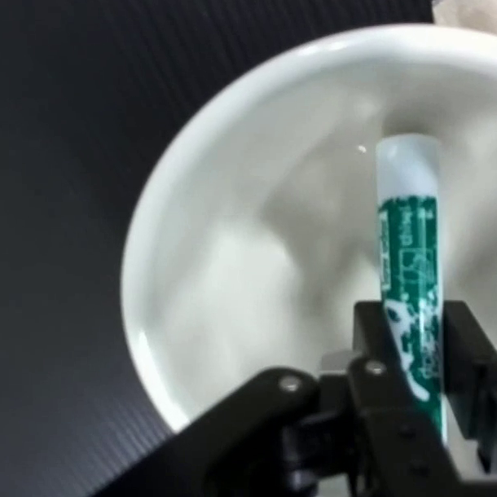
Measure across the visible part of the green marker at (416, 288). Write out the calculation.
Actual size ≈ 1.6 cm
Edges: (380, 289), (442, 288)
Size in the image = √((442 − 380)² + (289 − 288)²) = 62 px
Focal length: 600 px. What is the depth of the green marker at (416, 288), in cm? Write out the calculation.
Distance = focal length × actual size / size in the image = 600 × 1.6 / 62 = 15.5 cm
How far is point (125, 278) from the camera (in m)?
0.132
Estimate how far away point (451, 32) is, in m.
0.120
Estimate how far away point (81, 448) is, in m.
0.232
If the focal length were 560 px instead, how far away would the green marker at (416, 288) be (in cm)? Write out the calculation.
Distance = focal length × actual size / size in the image = 560 × 1.6 / 62 = 14.5 cm
